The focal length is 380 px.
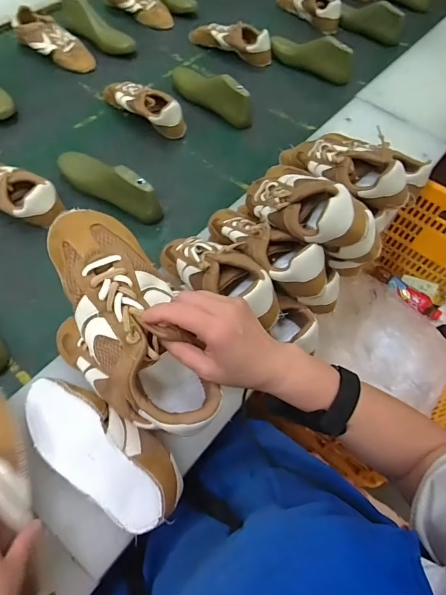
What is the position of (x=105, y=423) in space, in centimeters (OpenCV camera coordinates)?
(-14.5, 15.6, 47.1)

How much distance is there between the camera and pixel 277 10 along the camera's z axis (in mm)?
1217

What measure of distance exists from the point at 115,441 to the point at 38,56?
99.1 cm

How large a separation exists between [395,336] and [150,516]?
75.7cm

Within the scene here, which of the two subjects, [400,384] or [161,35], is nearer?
[400,384]

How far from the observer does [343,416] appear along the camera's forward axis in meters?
0.34

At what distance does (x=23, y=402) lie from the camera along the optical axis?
493 millimetres

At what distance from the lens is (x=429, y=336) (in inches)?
39.18

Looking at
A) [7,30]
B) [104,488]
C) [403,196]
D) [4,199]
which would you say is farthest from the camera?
[7,30]

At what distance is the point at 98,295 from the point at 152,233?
40.5cm

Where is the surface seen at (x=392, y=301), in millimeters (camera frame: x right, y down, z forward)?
(466, 10, 1048)

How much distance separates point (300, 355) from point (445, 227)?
2.856ft

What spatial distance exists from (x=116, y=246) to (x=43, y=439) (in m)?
0.29

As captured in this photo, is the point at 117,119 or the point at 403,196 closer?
the point at 403,196

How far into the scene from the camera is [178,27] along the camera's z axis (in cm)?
110.7

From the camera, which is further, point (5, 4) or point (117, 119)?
point (5, 4)

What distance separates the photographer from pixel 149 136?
866 millimetres

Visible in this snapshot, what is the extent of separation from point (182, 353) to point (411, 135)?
2.649 ft

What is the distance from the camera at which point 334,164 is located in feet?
2.04

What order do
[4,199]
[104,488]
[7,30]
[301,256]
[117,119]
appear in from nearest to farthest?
[104,488]
[301,256]
[4,199]
[117,119]
[7,30]

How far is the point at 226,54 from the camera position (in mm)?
1057

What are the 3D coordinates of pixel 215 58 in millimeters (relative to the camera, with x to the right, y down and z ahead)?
(-21, -663, 1057)

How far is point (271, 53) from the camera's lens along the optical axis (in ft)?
3.39
